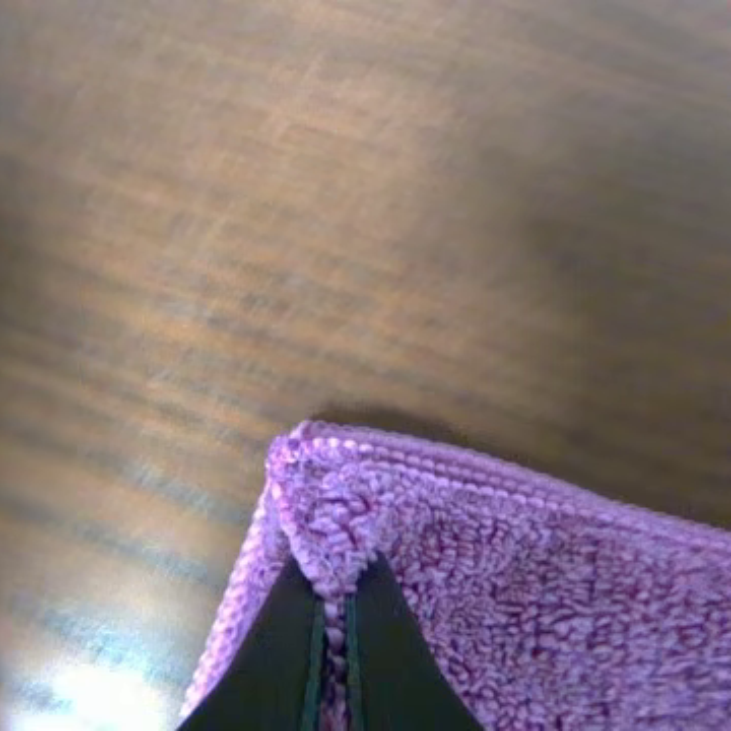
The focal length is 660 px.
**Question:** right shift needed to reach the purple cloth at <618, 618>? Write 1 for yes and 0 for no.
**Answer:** 1

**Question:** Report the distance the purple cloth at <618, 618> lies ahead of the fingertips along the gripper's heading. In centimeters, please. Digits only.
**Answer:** 1.1

